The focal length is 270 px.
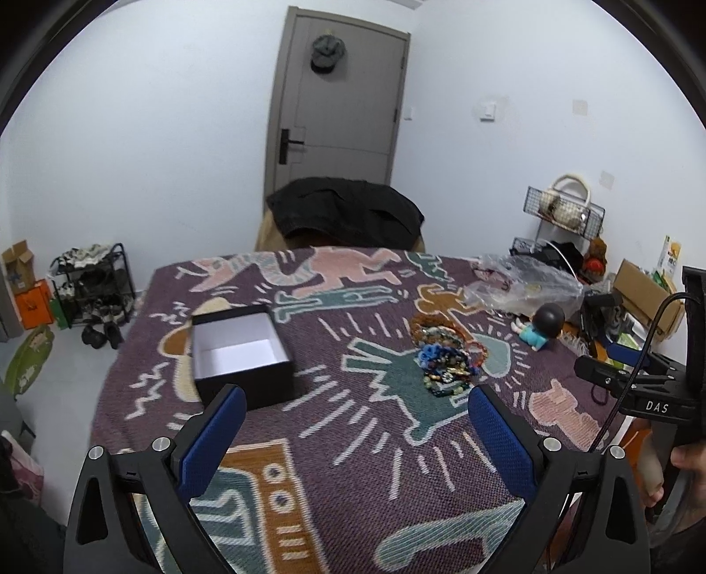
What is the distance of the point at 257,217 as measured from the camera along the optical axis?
1.628 metres

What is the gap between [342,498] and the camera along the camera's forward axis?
0.639 feet

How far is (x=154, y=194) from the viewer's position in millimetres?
1239

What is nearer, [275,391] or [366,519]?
[366,519]

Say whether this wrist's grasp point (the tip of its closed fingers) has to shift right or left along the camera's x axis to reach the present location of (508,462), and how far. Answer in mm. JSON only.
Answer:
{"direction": "right", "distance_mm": 54}

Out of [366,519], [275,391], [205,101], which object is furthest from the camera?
[205,101]

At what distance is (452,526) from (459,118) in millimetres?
1560

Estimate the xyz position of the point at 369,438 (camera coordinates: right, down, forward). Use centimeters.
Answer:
(1.4, 13.4, 25.5)

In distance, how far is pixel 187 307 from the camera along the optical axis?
399 mm

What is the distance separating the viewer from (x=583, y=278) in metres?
0.606

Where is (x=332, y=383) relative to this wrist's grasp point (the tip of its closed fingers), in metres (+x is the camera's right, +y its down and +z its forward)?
(-0.027, 0.056, 0.185)

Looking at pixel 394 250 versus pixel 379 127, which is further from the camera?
pixel 379 127

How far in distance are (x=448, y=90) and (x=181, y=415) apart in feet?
5.665

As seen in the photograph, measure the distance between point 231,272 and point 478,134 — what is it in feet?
4.070

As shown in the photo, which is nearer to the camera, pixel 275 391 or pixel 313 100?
pixel 275 391

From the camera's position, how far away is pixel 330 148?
1.547m

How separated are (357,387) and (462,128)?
4.550ft

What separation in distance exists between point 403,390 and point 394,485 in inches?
4.93

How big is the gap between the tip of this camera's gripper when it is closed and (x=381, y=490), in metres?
0.152

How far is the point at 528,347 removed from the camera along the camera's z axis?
16.58 inches

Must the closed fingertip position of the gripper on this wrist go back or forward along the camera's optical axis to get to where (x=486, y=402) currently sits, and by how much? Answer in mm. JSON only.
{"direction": "back", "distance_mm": 32}

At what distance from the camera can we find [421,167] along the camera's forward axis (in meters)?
1.467

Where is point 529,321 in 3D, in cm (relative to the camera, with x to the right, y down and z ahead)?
(36.1, 3.0, 48.2)

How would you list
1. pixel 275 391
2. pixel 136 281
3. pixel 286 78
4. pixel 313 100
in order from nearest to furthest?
1. pixel 275 391
2. pixel 286 78
3. pixel 313 100
4. pixel 136 281

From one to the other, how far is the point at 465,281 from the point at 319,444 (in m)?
0.531

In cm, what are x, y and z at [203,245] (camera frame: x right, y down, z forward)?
(-100.6, -40.9, 156.3)

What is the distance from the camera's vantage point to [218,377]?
0.221 meters
